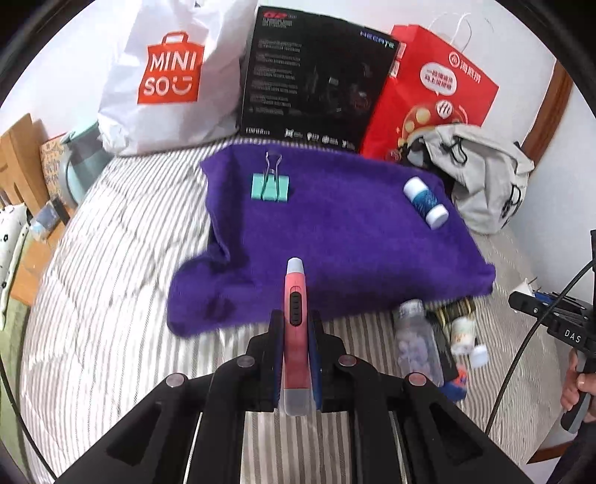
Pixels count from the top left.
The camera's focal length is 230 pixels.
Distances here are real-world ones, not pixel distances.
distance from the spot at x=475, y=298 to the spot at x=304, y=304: 27.0 centimetres
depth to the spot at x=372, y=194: 30.3 centimetres
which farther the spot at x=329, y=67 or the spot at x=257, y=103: the spot at x=257, y=103
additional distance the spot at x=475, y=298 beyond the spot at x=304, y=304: 11.8 centimetres
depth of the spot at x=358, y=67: 24.3 centimetres
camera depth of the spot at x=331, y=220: 25.6 centimetres
